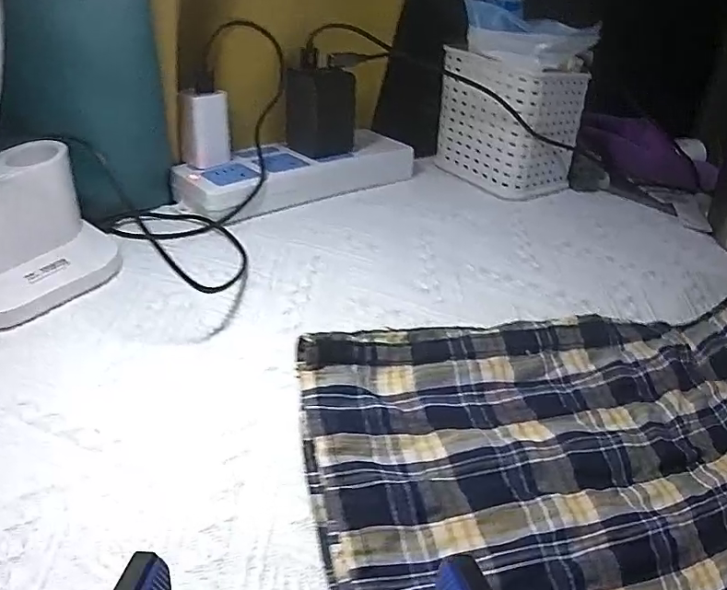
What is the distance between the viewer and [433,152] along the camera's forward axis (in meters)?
0.514

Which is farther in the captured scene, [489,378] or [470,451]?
[489,378]

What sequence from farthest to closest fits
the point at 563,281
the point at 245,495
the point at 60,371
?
the point at 563,281, the point at 60,371, the point at 245,495

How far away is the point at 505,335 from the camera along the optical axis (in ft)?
0.880

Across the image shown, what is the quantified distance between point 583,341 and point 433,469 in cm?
11.8

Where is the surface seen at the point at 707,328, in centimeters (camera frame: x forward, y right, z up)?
(28.6, 19.9, -0.8)

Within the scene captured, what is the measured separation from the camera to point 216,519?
18.9 cm

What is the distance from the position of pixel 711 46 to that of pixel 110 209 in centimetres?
82.8

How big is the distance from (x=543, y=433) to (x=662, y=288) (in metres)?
0.219

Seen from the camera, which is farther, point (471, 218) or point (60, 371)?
point (471, 218)

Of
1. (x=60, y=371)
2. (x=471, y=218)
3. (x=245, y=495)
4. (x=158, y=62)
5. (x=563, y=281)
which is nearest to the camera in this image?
(x=245, y=495)

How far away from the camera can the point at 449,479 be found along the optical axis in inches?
7.94

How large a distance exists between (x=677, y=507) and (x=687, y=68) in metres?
0.750

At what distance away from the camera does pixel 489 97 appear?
1.416 ft

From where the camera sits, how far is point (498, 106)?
428 mm

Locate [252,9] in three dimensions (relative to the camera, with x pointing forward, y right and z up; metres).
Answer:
(0.372, -0.072, 0.212)

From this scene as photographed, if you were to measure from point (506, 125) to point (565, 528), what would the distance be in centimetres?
33.3

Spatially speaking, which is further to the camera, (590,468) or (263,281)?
(263,281)

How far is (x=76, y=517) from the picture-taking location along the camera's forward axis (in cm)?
17.9

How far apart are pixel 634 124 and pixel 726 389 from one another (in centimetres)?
34.3

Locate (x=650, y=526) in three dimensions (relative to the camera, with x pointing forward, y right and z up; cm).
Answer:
(18.8, 11.5, -8.2)

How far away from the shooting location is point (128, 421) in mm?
224

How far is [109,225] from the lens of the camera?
368mm
